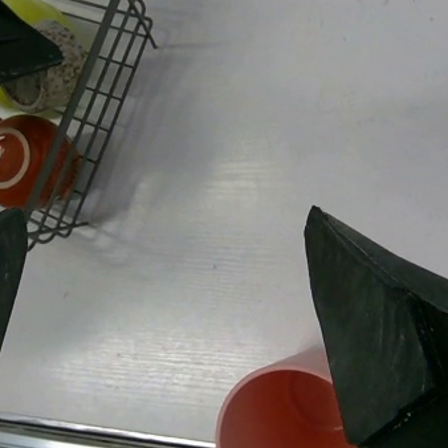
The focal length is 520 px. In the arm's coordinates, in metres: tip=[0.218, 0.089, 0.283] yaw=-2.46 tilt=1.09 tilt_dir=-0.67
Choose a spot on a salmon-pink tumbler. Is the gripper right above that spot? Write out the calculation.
Salmon-pink tumbler: at (281, 432)
Spot straight below the gripper: (314, 238)
Offset right in the picture ≈ -0.017 m
Offset up in the picture ≈ -0.128 m
Picture right, in the arm's axes = (cos(yaw), sin(yaw)) = (cos(-2.46), sin(-2.46)) = (-0.777, -0.630)
Picture up, in the arm's axes = (-sin(yaw), cos(yaw)) = (0.630, -0.777)
Move = offset right × picture right + offset up × picture up = -0.017 × (-0.777, -0.630) + (-0.128) × (0.630, -0.777) = (-0.067, 0.110) m
Goal = tip + move = (0.218, 0.089) + (-0.067, 0.110) = (0.151, 0.199) m
Distance to move = √((-0.067)² + 0.110²) = 0.129 m
Lined up (within 0.02 m)? 0.129 ≥ 0.02, so no
